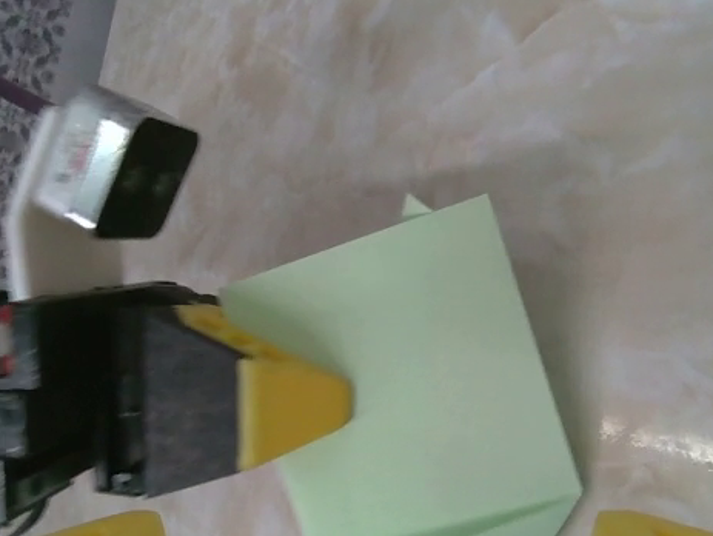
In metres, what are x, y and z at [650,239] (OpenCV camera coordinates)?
(0.093, -0.009, 0.189)

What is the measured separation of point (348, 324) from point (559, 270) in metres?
0.079

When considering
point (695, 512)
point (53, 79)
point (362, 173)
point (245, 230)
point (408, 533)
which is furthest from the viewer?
point (53, 79)

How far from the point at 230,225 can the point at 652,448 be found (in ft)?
0.958

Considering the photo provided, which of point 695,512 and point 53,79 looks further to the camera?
point 53,79

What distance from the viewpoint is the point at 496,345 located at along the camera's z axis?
0.593ft

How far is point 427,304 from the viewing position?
0.184 metres

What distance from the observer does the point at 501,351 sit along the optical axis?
0.593 feet

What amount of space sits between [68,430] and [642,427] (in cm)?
16.8

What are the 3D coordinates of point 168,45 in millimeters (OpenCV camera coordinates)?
(-167, -198, 559)

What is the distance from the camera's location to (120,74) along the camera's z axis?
2.136ft

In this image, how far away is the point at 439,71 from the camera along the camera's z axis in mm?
281

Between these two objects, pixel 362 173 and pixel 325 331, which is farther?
pixel 362 173

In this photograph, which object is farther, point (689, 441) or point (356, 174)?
point (356, 174)

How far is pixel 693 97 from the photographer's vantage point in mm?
190

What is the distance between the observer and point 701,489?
0.526ft

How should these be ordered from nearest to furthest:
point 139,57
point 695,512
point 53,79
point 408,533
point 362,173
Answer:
point 695,512
point 408,533
point 362,173
point 139,57
point 53,79

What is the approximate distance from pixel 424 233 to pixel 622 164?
7.5 centimetres

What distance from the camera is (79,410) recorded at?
0.569 feet

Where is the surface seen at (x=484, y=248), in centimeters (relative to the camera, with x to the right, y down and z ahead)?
(3.8, -0.6, 18.2)

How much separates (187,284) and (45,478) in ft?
0.863

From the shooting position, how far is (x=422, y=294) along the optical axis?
0.605ft

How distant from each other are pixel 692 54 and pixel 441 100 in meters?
0.108
